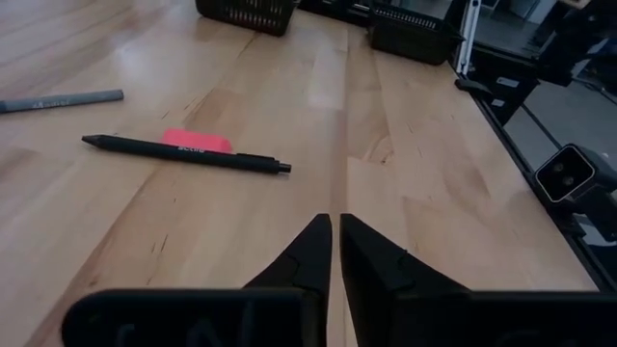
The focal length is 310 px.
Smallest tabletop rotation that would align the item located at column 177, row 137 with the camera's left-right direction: 1°
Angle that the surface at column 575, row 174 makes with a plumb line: 5°
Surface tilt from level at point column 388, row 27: 89°
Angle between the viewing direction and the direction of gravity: 50°
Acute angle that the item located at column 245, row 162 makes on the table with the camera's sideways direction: 2°
